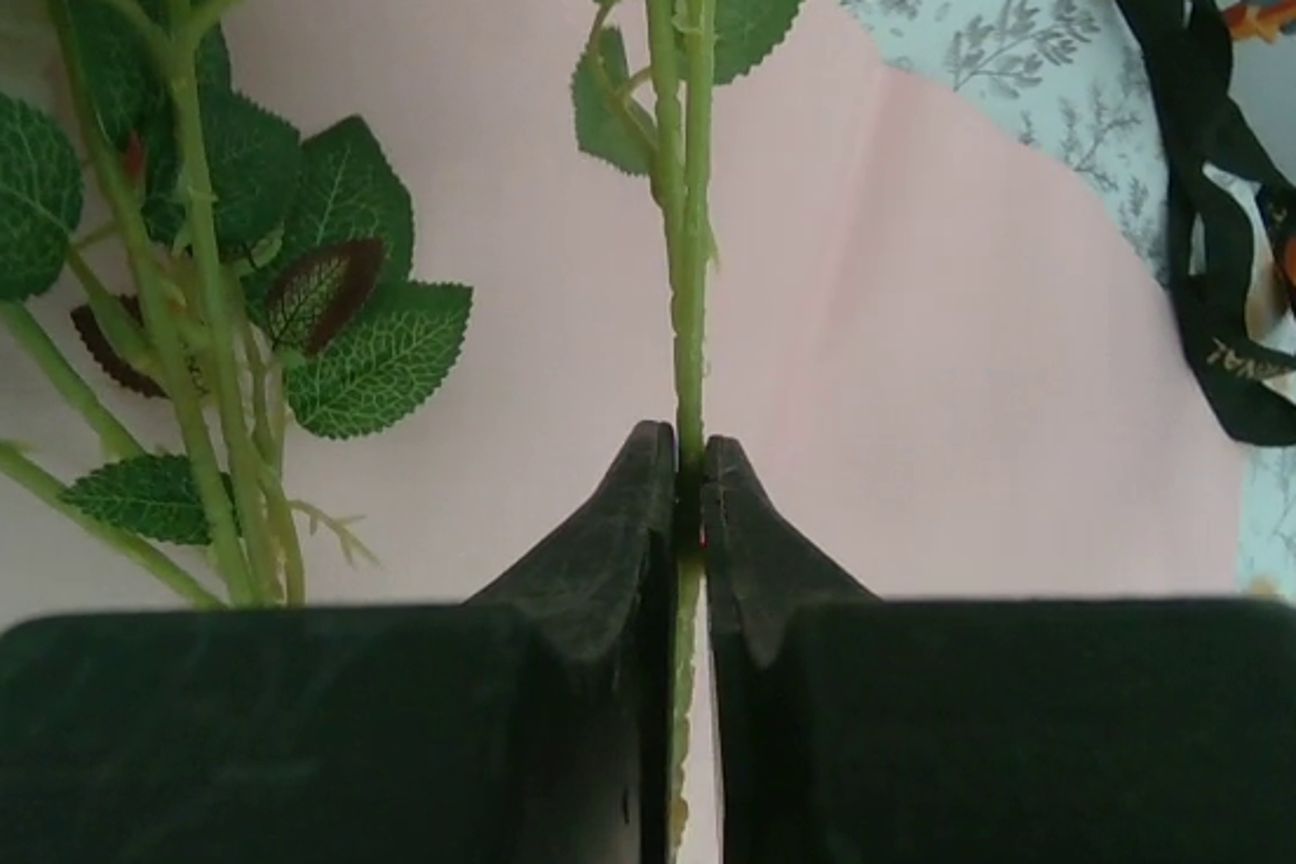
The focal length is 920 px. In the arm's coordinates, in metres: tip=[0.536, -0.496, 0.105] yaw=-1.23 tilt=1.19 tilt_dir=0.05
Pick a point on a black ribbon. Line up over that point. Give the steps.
Black ribbon: pixel (1184, 76)
Spot straight below the gripper: (496, 476)
Error right in the image ≈ 0.300 m
Error up in the image ≈ 0.184 m
Image right, in the arm's axes = (cos(yaw), sin(yaw)) = (cos(-1.23), sin(-1.23)) = (0.334, -0.942)
Image up, in the arm's axes = (-sin(yaw), cos(yaw)) = (0.942, 0.334)
Move = error right × image right + error up × image up = 0.300 × (0.334, -0.942) + 0.184 × (0.942, 0.334) = (0.274, -0.221) m
New position = tip + move = (0.536, -0.496) + (0.274, -0.221) = (0.810, -0.717) m
Distance to move = √(0.274² + (-0.221)²) = 0.352 m
Already lined up (within 0.02 m)? 0.352 ≥ 0.02, so no
